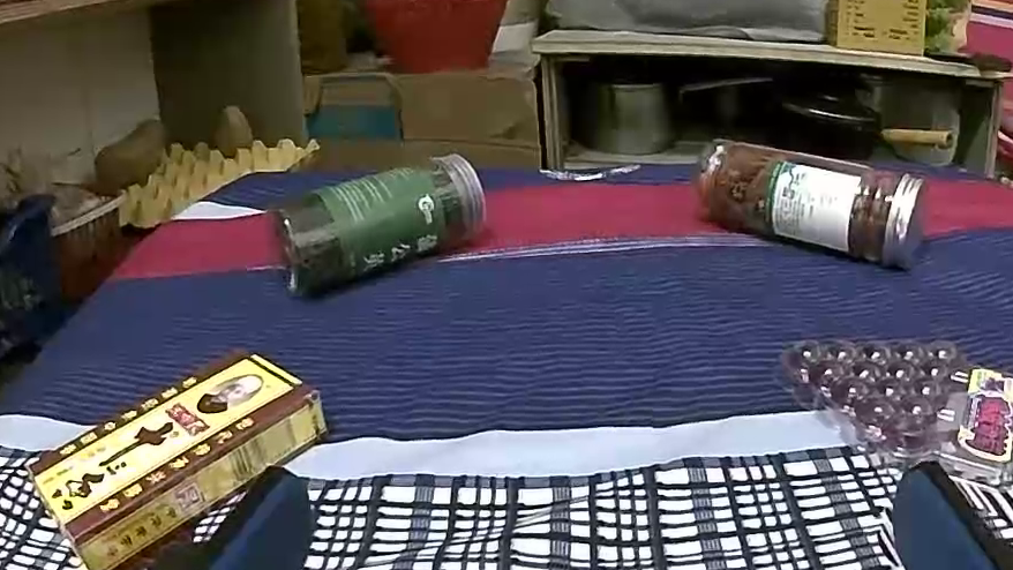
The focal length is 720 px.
### Considering only horizontal position, should the brown jar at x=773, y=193 be moved right or left to be centred in the frame?
left

### With the brown jar as the destination, does the yellow box at x=158, y=464 travel closer to the camera or farther from the camera?
farther

### Check this for me: is the brown jar narrower than 12 centimetres? Answer yes or no.
yes

### Does the yellow box at x=158, y=464 have to shift right or left so it's in the horizontal middle of the photo?
right

### What vertical direction in the picture is the yellow box at x=158, y=464 from the brown jar, up or down?
down

